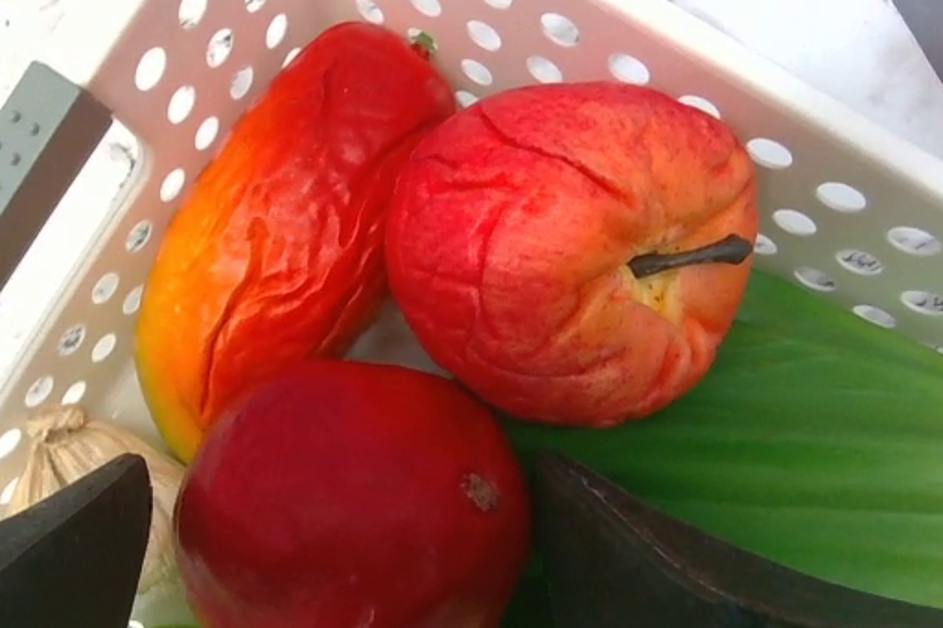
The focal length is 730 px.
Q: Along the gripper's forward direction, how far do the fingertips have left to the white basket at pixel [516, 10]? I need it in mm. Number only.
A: 57
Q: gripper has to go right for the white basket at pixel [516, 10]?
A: Yes
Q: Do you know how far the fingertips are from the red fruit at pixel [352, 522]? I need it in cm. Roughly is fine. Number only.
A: 3
